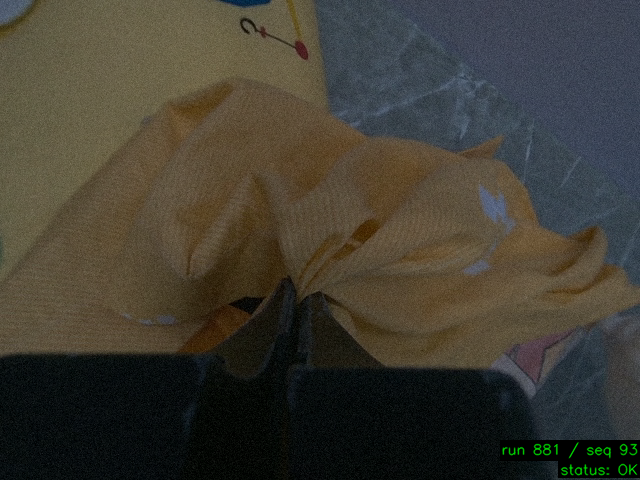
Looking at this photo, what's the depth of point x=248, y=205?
Around 6.5 in
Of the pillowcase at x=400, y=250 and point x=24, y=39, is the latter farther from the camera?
Yes
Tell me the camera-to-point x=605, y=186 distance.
Around 20.8 in
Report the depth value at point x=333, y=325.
Around 3.9 in
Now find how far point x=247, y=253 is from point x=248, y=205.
Around 0.8 in
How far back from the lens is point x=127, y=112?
Around 8.8 in
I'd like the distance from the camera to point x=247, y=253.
Around 6.7 in
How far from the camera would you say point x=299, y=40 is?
Around 11.1 in
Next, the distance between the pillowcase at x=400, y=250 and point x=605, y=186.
Around 21.1 in
